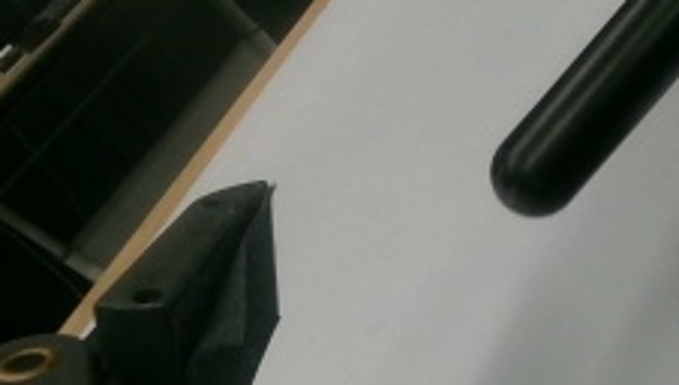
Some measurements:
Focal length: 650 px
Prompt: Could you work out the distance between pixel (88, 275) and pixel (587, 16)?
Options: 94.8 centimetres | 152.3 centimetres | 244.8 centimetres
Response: 152.3 centimetres

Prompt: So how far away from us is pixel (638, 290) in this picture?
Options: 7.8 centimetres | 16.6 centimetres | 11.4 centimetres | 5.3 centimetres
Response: 16.6 centimetres

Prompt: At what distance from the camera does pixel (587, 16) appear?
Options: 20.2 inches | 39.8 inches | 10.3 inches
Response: 10.3 inches

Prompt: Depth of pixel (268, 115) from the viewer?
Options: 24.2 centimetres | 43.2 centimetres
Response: 43.2 centimetres

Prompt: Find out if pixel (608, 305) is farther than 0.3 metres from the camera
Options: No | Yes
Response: No

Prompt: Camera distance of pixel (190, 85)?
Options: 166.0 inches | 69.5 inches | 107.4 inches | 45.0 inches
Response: 69.5 inches

